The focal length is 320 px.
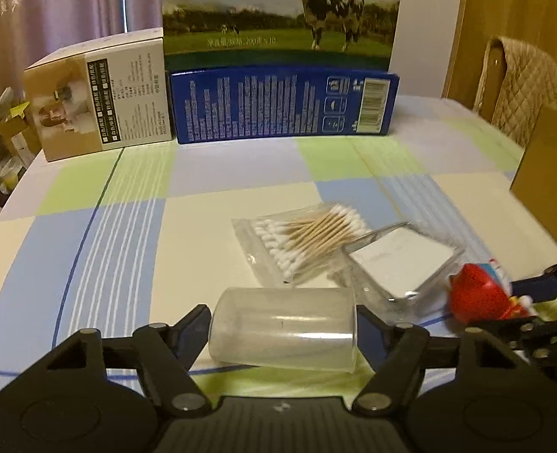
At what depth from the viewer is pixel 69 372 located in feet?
0.196

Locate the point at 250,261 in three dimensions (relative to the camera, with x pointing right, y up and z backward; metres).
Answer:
(-0.020, -0.026, -0.230)

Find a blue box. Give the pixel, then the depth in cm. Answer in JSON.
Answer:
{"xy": [287, 104], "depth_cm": 35.9}

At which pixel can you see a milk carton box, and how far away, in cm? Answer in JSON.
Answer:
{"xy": [282, 6], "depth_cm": 28.3}

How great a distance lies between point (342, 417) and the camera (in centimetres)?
5.5

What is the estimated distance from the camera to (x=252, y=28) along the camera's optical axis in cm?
29.5

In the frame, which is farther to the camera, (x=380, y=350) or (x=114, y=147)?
(x=114, y=147)

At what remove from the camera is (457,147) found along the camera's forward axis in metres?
0.410

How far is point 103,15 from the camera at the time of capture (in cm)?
92.6

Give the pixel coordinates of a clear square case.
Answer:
[401,268]

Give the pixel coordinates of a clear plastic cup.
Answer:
[284,328]

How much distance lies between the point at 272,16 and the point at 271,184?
0.185 metres

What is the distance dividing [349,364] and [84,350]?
0.101 metres

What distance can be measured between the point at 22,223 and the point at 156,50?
0.233 meters

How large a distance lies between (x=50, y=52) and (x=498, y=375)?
1573 mm

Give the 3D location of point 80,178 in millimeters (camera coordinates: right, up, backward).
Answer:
(-225, 56, -310)

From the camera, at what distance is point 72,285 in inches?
8.08

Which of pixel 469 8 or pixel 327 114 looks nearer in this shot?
pixel 327 114

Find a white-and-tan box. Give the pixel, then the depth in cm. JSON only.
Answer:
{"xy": [99, 100], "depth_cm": 30.9}

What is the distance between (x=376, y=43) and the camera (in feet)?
1.072

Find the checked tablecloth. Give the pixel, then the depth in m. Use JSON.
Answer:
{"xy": [129, 236], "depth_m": 0.248}

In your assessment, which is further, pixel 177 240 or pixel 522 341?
pixel 177 240

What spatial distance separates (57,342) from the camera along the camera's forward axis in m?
0.169
